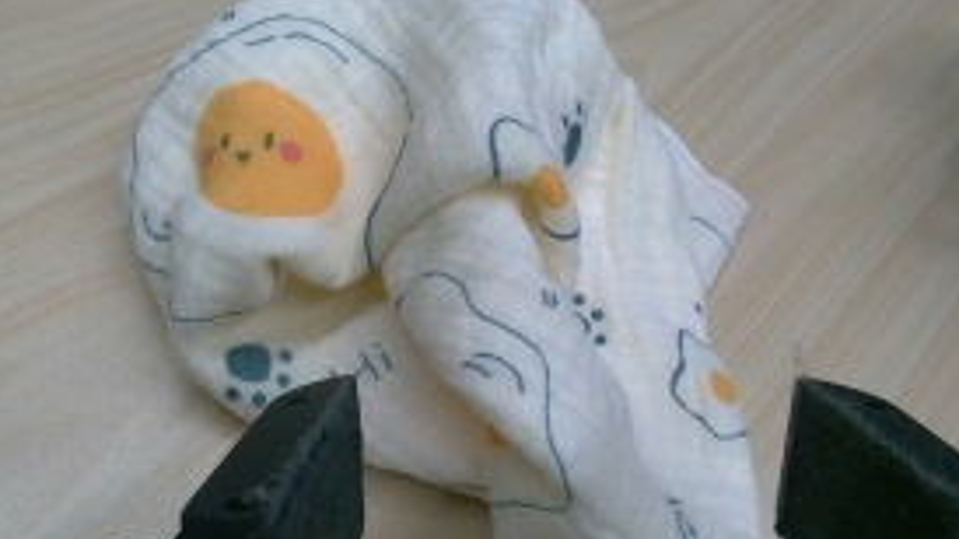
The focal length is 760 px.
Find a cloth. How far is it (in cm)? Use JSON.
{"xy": [432, 222], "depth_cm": 15.0}
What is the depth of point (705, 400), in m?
0.182
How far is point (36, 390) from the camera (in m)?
0.154
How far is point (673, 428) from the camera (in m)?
0.179
